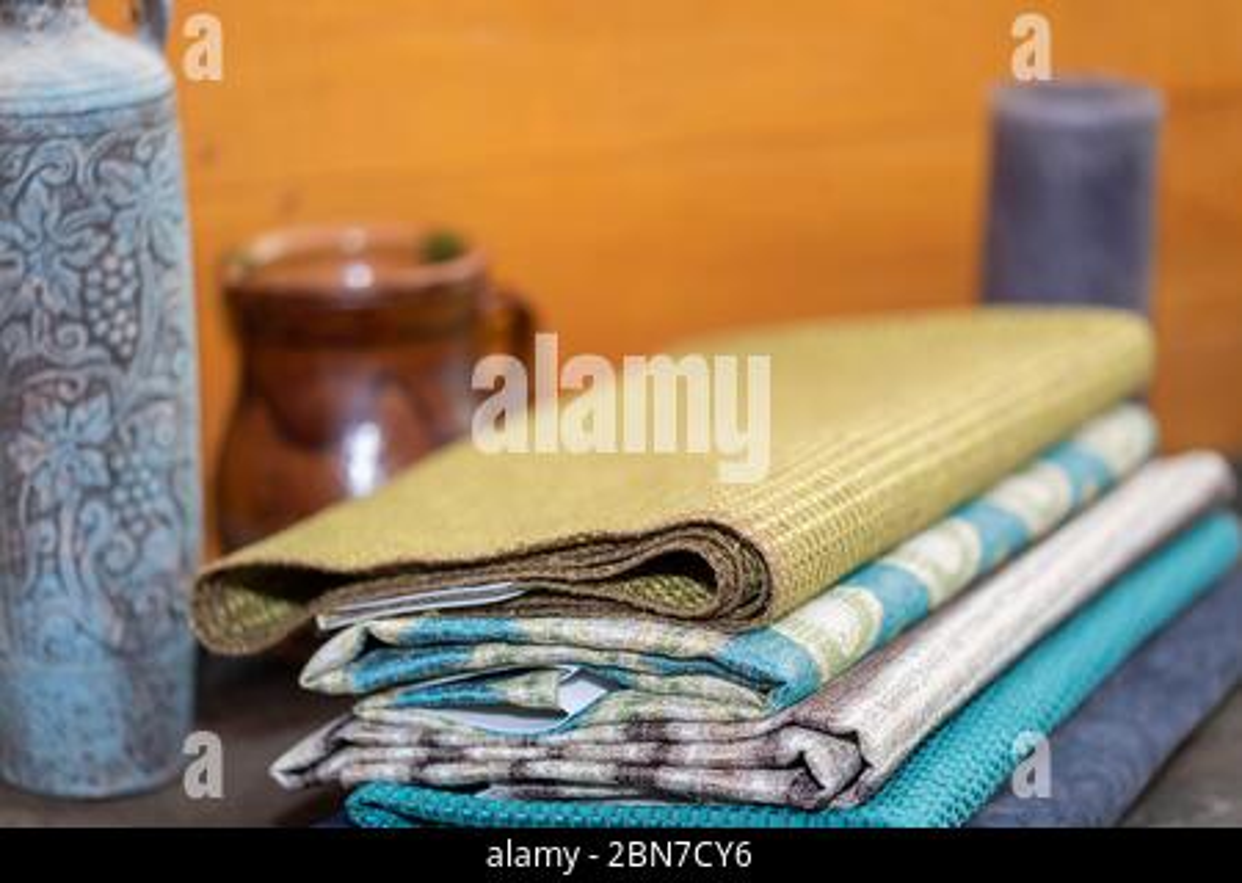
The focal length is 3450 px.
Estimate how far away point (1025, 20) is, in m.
1.53
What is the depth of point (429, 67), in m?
1.44
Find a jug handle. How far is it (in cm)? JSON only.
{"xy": [509, 324], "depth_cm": 139.5}
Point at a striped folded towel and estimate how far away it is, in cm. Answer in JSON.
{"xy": [812, 729], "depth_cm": 107.1}
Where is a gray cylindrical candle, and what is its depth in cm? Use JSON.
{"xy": [1072, 194], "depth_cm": 141.7}
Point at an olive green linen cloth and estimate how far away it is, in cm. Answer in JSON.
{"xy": [691, 525], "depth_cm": 106.9}
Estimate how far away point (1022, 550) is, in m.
1.24
